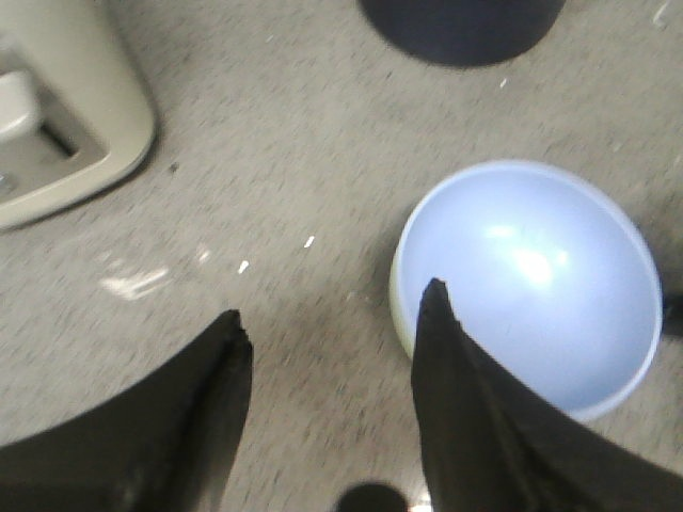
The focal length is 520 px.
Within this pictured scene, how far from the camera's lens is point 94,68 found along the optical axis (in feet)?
0.894

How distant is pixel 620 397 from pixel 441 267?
0.363 ft

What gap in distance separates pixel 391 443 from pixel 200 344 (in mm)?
231

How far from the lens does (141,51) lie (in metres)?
0.402

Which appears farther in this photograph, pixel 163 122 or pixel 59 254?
pixel 163 122

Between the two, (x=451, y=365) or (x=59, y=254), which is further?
(x=59, y=254)

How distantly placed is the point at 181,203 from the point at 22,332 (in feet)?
0.408

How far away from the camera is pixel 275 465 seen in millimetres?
296

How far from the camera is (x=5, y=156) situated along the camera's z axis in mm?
273

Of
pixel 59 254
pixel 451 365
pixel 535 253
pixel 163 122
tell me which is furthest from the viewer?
pixel 163 122

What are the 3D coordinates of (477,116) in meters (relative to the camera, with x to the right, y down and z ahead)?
(0.097, -0.083, 0.377)

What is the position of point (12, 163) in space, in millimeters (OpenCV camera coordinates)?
(-175, -36, 280)

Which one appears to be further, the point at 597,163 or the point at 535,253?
the point at 597,163

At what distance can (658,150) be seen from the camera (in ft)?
1.191

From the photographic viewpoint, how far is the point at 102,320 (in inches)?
12.93

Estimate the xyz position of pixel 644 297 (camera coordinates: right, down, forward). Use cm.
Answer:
(15.2, 3.3, 26.5)

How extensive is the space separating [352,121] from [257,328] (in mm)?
161

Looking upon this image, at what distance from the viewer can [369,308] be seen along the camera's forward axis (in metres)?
0.327

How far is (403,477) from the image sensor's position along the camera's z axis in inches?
11.50

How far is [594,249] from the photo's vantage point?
0.289 meters

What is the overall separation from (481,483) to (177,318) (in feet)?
0.904

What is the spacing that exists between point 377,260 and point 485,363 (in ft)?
0.805

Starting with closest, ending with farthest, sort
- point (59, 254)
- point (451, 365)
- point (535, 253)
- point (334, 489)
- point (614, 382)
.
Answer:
point (451, 365), point (614, 382), point (334, 489), point (535, 253), point (59, 254)
